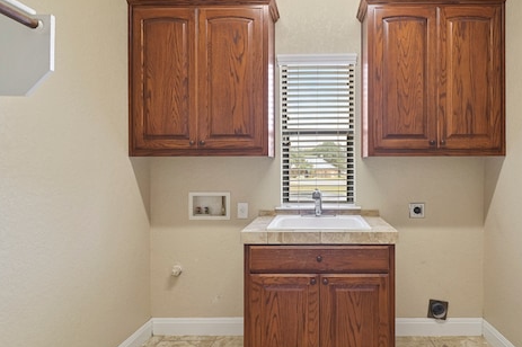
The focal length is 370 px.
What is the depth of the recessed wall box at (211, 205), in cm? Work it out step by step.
Edges: (188, 205), (229, 205)
True span ≈ 31.3 cm
Span in the image = 229 − 188 = 41 px
Depth = focal length × true span ÷ span in the image = 370 × 31.3 ÷ 41 = 282.5 cm
